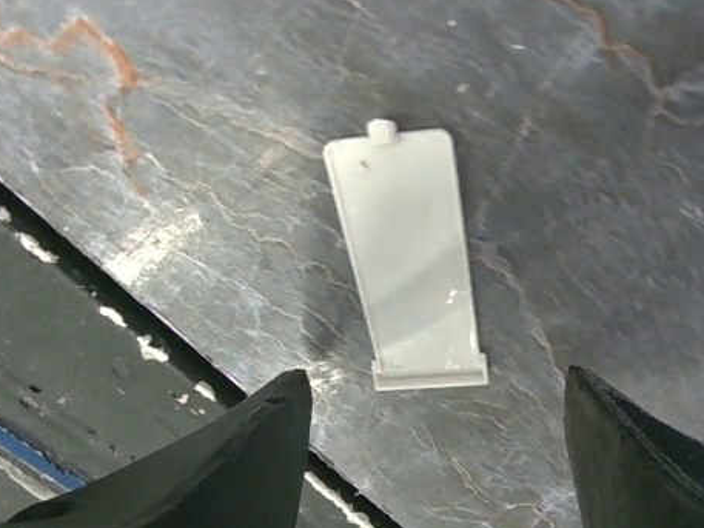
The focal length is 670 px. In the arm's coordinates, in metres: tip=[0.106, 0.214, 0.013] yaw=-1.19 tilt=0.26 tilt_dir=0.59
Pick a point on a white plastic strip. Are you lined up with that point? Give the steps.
White plastic strip: at (393, 173)
Where the gripper would land: (437, 360)
Gap right in the picture: about -0.008 m
Gap up in the picture: about 0.048 m
Picture right, in the arm's axes = (cos(yaw), sin(yaw)) = (cos(-1.19), sin(-1.19)) = (0.372, -0.928)
Picture up, in the arm's axes = (-sin(yaw), cos(yaw)) = (0.928, 0.372)
Move = gap right * picture right + gap up * picture up = -0.008 * (0.372, -0.928) + 0.048 * (0.928, 0.372) = (0.042, 0.025) m
Target = tip + move = (0.106, 0.214) + (0.042, 0.025) = (0.148, 0.239) m
Length of the move = sqrt(0.042^2 + 0.025^2) = 0.049 m
Lined up (within 0.02 m)? 0.049 >= 0.02, so no
